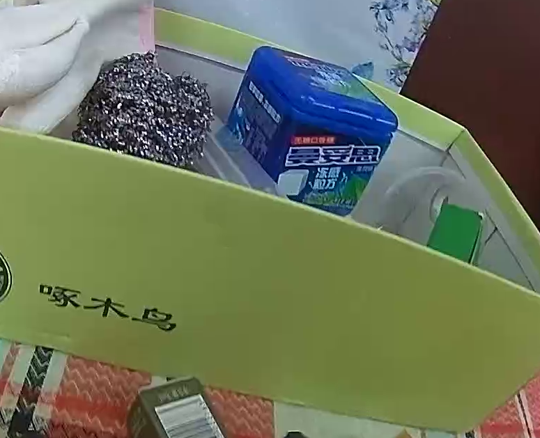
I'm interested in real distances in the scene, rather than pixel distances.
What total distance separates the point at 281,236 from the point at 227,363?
2.37 inches

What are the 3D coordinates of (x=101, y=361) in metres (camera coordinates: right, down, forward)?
(-0.061, 0.051, 0.175)

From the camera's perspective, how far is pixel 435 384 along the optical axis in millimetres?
194

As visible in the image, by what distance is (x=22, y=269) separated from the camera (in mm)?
145

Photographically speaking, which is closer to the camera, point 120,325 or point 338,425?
point 120,325

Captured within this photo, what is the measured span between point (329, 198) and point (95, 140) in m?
0.113

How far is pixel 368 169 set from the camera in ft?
0.750

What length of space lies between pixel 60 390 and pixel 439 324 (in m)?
0.133

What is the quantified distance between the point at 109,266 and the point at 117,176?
32 mm

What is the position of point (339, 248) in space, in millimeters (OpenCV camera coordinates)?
(20, 8, 148)

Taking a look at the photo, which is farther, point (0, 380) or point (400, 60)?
point (400, 60)

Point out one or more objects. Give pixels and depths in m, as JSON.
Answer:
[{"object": "green box", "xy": [206, 290], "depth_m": 0.156}, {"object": "blue tin", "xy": [311, 137], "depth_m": 0.206}, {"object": "steel scourer", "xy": [143, 109], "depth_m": 0.162}]

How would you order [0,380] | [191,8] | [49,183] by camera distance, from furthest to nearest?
[191,8] → [0,380] → [49,183]

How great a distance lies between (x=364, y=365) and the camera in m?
0.184

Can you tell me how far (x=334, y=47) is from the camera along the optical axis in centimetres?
27.9

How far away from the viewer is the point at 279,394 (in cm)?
19.3

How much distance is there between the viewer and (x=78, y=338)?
16.7 centimetres

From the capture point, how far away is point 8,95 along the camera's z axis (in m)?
0.120
